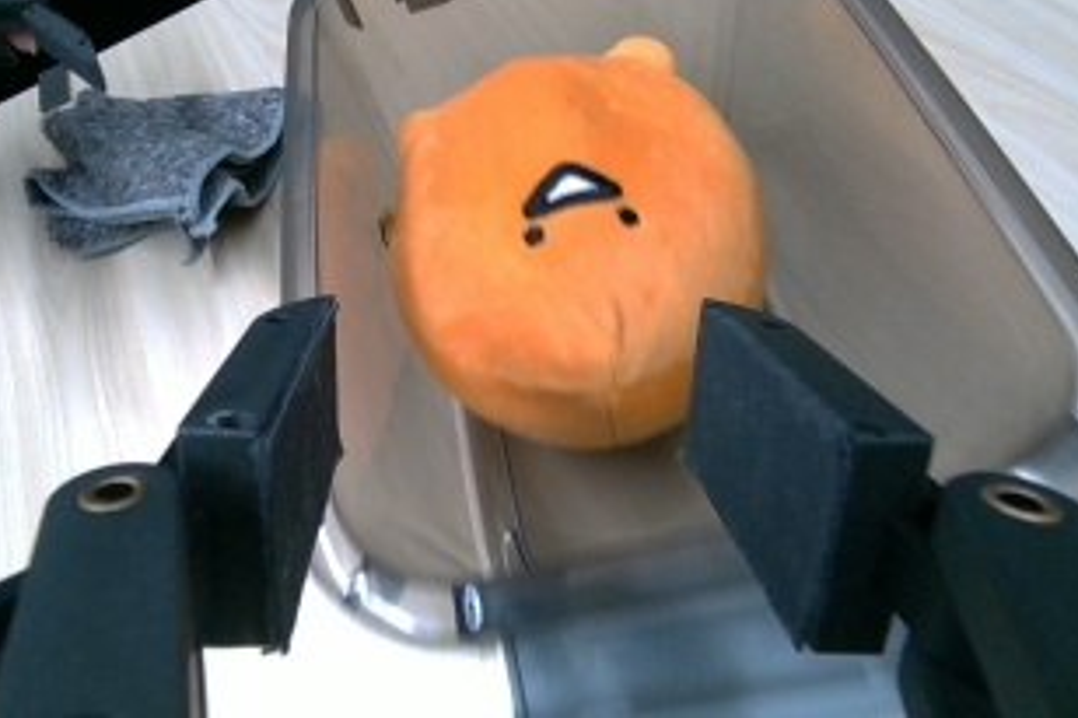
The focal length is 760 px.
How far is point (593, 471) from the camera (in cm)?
27.9
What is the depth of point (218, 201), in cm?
34.5
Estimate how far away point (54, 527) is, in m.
0.061
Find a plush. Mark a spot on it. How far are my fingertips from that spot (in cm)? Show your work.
Where the fingertips would meet: at (501, 342), depth ≈ 11.2 cm
Plush: at (572, 218), depth ≈ 20.9 cm
Ahead = object depth - fingertip depth = 20.9 - 11.2 = 9.7 cm
Right of the fingertips ≈ 2.7 cm
Down from the fingertips ≈ -2.8 cm
Straight-line distance = sqrt(ahead^2 + right^2 + down^2) = sqrt(9.7^2 + 2.7^2 + (-2.8)^2) = 10.5 cm
